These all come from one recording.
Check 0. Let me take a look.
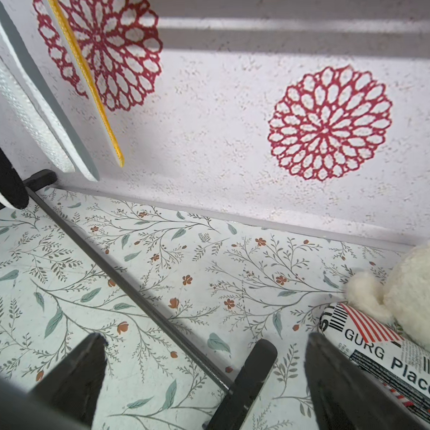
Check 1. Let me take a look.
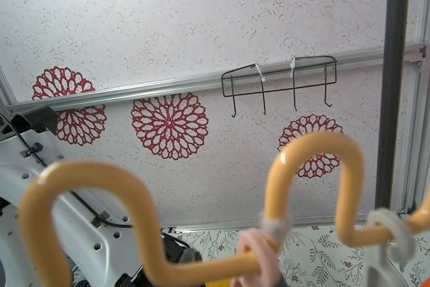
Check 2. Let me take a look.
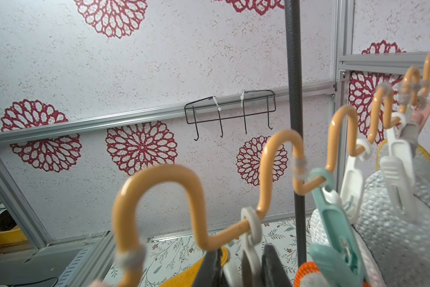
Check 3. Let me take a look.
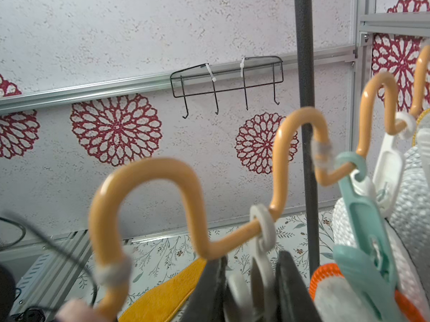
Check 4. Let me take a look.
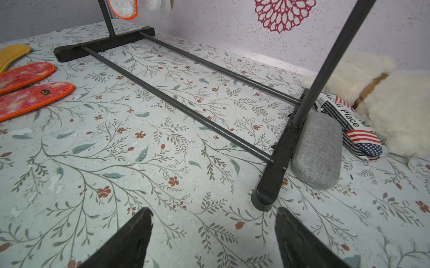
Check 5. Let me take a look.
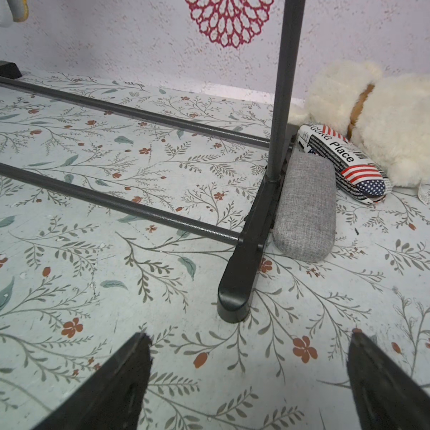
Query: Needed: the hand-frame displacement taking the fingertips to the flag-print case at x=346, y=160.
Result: 12.6 cm to the right, 0.2 cm up, 24.9 cm forward
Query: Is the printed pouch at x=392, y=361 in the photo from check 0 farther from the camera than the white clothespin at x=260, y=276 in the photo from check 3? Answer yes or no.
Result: yes
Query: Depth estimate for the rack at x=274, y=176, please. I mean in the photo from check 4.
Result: approx. 20.6 cm
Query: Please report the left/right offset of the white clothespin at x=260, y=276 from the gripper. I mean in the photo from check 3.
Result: 0.3 cm to the right
